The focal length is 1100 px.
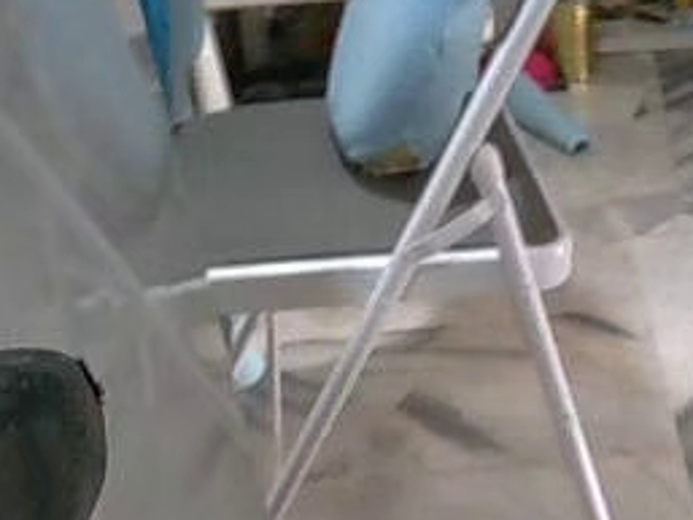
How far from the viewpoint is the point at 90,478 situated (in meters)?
0.103

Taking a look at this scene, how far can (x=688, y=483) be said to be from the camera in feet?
4.041

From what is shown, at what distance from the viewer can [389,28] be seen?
0.966 meters

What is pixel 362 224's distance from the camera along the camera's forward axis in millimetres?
978

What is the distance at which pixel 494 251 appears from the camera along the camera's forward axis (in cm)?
92.0

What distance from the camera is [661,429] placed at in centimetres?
131.7

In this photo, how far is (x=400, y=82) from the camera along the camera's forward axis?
968mm

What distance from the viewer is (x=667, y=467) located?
1.258 metres

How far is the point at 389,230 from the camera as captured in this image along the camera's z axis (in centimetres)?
96.3
